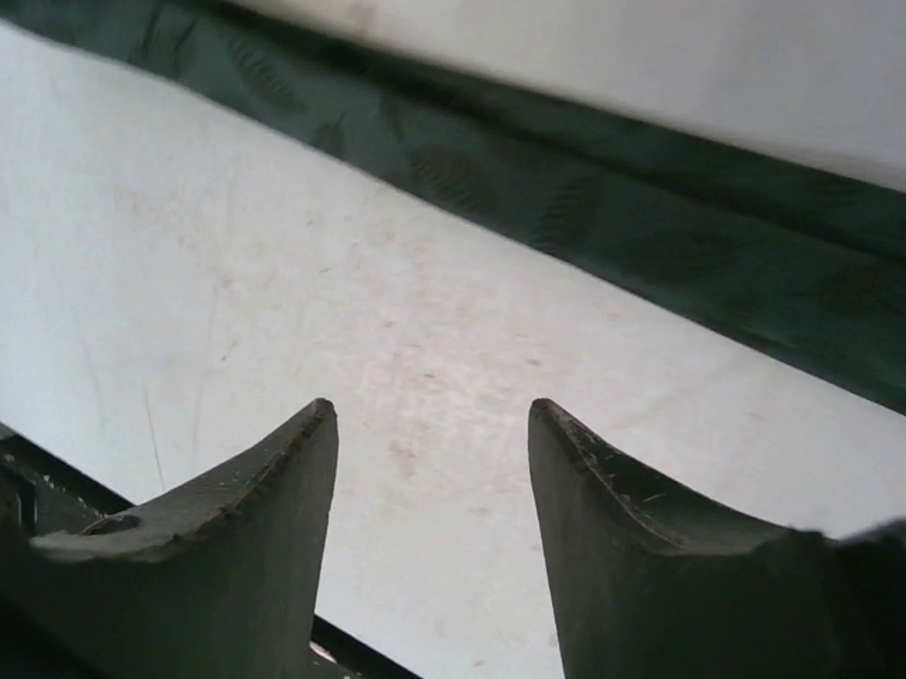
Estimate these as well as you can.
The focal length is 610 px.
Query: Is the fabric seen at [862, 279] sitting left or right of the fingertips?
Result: My answer: right.
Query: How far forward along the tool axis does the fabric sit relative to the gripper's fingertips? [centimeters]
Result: 4.2 cm along the approach axis.
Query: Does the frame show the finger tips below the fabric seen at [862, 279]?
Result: Yes.
